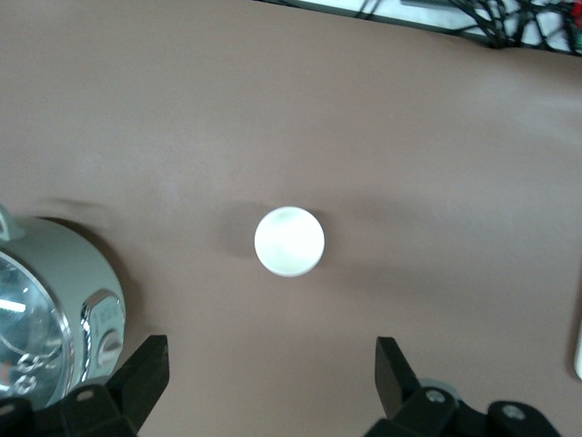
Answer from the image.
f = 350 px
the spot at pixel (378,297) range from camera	19in
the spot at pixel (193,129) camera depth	18in
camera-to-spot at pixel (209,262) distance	19in
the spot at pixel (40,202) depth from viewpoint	18in
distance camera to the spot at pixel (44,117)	18in
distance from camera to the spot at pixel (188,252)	19in
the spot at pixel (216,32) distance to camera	18in
